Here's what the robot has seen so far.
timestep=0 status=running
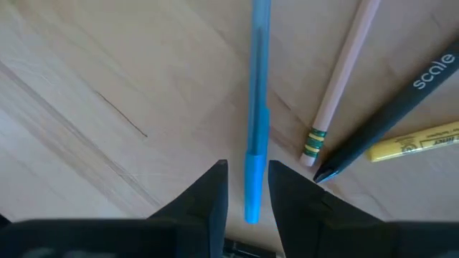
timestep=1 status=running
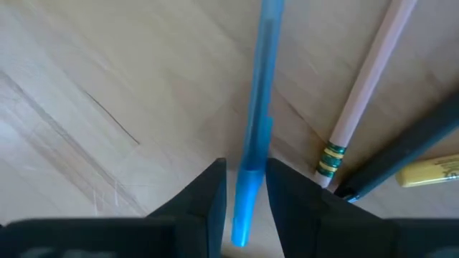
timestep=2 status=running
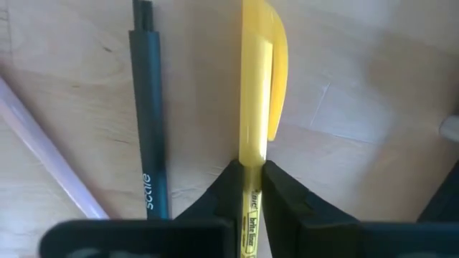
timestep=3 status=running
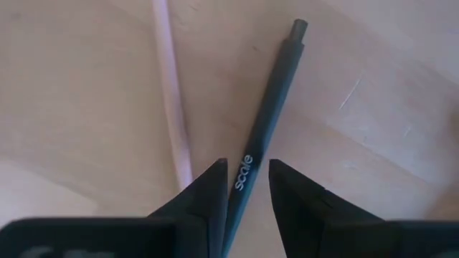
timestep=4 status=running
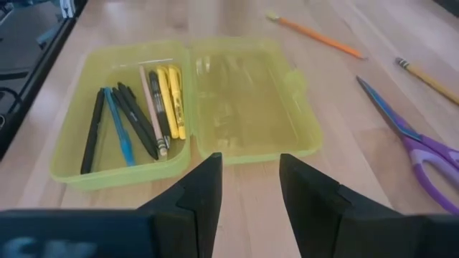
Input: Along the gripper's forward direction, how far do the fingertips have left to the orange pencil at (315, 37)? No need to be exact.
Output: 33cm
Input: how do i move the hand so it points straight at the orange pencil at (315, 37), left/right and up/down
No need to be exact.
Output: right 14cm, up 6cm
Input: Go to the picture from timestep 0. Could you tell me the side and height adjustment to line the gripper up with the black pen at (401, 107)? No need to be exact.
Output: right 7cm, up 3cm
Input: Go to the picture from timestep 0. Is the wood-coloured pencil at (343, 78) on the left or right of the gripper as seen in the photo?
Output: right
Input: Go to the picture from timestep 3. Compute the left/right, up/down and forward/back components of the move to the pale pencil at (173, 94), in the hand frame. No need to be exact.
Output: left 4cm, up 3cm, forward 1cm
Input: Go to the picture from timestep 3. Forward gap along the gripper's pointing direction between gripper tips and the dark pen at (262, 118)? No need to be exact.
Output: 1cm
